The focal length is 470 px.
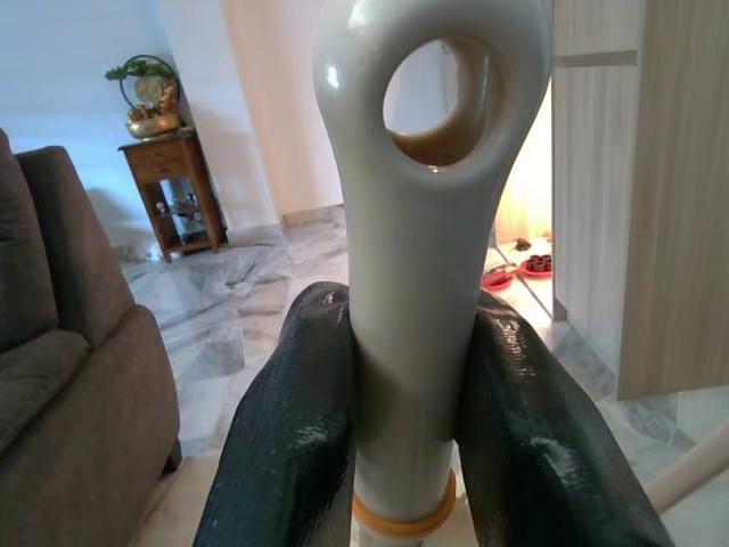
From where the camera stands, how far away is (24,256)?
79.7cm

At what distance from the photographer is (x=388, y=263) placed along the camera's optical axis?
0.065 meters

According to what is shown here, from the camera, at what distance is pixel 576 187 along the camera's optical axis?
1179 mm

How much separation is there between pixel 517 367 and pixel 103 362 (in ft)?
3.234

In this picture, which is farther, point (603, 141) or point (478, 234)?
point (603, 141)

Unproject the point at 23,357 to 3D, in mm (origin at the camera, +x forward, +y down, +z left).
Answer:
(780, 145, 582)

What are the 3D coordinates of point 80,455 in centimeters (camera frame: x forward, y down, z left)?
(80.8, 32.2, 50.4)

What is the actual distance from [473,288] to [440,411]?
0.024 metres

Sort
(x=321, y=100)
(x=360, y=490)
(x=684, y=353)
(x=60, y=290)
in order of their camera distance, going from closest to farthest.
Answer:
(x=321, y=100) < (x=360, y=490) < (x=60, y=290) < (x=684, y=353)

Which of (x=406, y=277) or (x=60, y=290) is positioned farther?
(x=60, y=290)

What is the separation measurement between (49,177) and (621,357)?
1.267 m

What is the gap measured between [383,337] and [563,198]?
1.332 m

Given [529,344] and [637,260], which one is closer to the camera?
[529,344]

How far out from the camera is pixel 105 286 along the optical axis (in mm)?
947

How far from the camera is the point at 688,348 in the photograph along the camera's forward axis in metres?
1.073

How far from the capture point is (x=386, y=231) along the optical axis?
0.207ft

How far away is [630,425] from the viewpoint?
1060mm

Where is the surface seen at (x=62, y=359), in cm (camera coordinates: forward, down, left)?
(81.1, 15.5, 53.8)

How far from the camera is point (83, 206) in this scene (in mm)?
921

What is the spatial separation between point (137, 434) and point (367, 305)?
1.053 m

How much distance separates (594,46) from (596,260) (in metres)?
0.484

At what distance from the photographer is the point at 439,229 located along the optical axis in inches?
2.41

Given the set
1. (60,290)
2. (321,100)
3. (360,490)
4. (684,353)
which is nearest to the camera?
(321,100)
